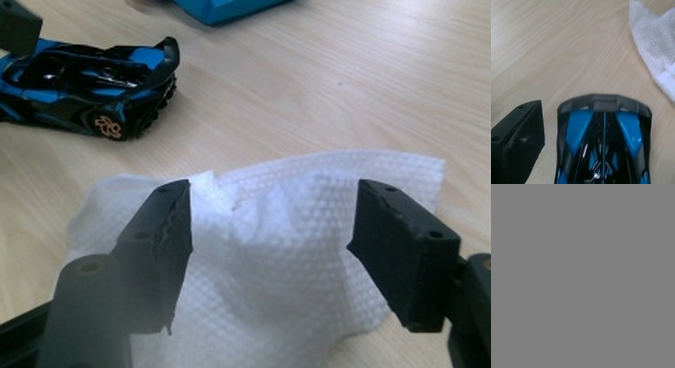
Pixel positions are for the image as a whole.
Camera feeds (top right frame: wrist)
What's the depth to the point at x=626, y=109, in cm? 14.3 cm
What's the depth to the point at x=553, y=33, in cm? 23.4 cm
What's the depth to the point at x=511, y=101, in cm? 18.4 cm
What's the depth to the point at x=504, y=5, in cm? 26.4 cm
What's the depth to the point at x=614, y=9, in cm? 25.6 cm
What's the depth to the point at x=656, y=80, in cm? 18.9 cm
